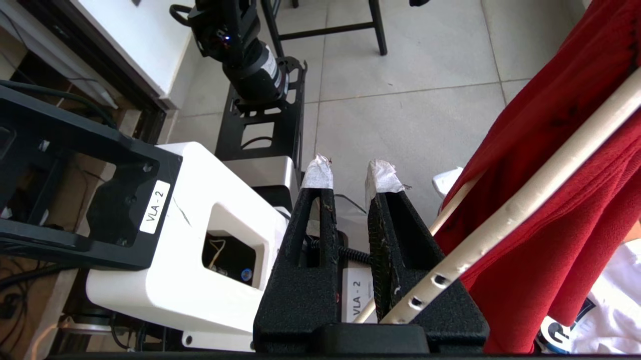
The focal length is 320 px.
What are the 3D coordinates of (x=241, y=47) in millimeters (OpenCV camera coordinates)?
(-117, -193, 468)

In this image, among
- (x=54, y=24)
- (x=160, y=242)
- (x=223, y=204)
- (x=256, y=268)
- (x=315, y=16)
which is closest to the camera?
(x=160, y=242)

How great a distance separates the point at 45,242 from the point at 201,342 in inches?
11.09

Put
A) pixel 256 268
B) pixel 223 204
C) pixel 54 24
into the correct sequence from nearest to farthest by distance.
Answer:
pixel 223 204, pixel 256 268, pixel 54 24

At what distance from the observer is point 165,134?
4.287 feet

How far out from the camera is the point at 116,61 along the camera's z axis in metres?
1.128

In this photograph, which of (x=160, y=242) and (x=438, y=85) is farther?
(x=438, y=85)

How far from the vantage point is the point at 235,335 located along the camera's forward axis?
0.391 m

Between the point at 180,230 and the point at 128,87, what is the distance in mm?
1223

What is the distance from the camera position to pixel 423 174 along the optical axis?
37.23 inches

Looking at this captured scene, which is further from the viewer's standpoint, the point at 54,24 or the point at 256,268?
the point at 54,24

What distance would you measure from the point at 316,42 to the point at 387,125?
52.7 centimetres

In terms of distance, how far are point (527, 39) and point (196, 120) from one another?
1229 millimetres

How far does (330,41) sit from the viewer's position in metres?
1.302

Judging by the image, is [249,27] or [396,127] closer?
[249,27]

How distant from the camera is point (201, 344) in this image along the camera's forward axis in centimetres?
40.6

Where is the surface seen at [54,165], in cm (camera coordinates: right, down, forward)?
(-98.7, -5.3, 118.5)

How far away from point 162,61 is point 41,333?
1.005m

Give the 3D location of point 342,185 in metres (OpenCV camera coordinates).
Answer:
(0.063, 0.016, 0.999)

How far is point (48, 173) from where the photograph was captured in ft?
3.796

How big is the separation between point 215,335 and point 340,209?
372 millimetres

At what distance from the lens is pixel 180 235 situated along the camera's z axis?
0.816 ft

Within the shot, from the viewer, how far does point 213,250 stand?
0.481m
